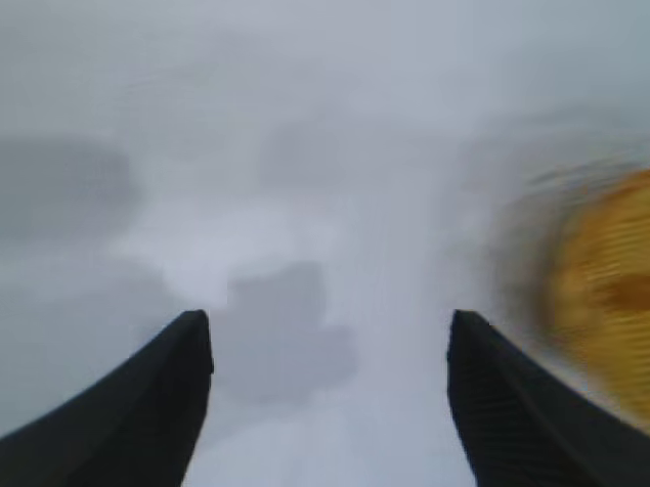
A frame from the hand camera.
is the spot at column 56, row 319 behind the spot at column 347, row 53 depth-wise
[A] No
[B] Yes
A
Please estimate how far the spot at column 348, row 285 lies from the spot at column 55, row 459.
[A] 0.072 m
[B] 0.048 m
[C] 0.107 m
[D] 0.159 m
D
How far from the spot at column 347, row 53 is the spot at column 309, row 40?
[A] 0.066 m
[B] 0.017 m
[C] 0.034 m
B
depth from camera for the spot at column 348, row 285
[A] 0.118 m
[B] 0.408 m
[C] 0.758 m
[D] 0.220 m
D
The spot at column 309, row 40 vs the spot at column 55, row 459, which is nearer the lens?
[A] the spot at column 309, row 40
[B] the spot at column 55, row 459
B
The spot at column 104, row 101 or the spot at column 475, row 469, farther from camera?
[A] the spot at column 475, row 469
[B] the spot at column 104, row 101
B
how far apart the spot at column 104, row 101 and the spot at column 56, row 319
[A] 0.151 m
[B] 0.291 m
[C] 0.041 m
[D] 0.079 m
D
